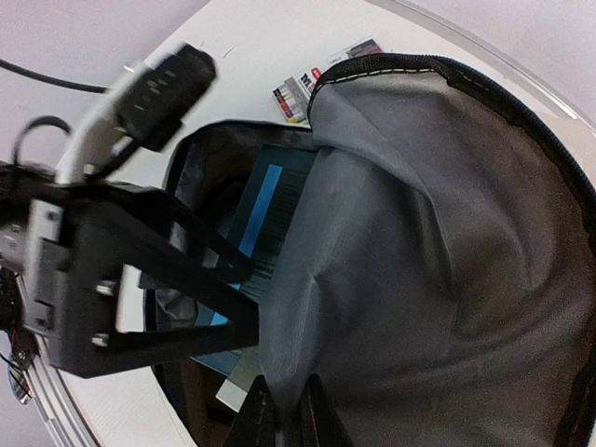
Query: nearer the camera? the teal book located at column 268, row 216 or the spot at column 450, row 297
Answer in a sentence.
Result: Out of the teal book located at column 268, row 216 and the spot at column 450, row 297, closest to the camera is the spot at column 450, row 297.
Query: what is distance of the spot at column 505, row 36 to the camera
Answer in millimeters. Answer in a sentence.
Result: The estimated depth of the spot at column 505, row 36 from the camera is 294 mm.
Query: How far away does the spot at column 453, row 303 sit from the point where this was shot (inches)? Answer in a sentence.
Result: Looking through the camera, the spot at column 453, row 303 is about 6.0 in away.
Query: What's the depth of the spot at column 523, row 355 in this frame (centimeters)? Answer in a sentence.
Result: From the lens, the spot at column 523, row 355 is about 13.3 cm away.
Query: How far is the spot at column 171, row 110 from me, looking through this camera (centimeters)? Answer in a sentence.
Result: The camera is separated from the spot at column 171, row 110 by 13.0 cm.
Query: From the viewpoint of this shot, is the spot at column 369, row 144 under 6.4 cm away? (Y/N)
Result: N
